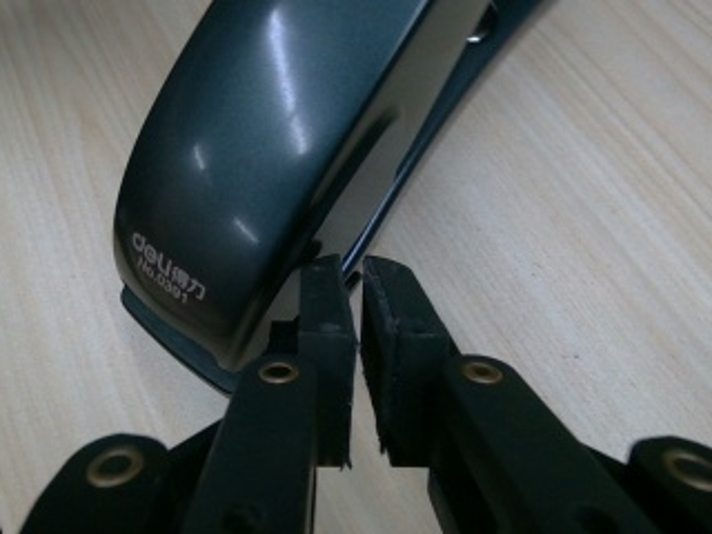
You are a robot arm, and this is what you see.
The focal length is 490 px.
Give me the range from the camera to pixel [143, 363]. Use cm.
14 cm
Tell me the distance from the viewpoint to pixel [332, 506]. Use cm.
13 cm
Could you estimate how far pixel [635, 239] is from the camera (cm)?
15 cm
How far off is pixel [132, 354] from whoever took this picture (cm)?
14 cm
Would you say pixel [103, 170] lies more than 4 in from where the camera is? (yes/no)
Yes
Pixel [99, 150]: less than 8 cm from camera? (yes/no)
No
